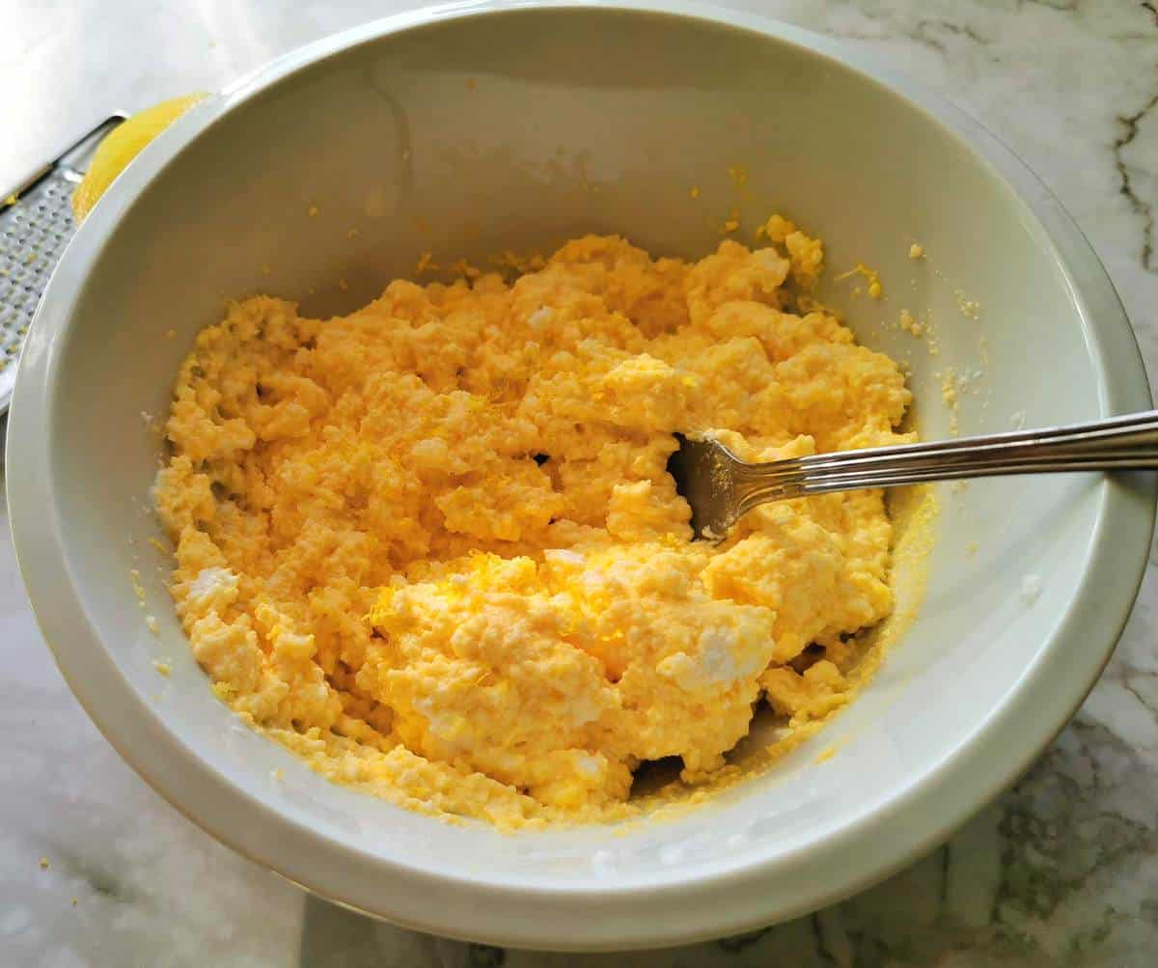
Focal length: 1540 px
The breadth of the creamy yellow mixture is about 17.0 cm.
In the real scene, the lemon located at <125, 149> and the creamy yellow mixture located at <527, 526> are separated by 16.3 cm, point to point.
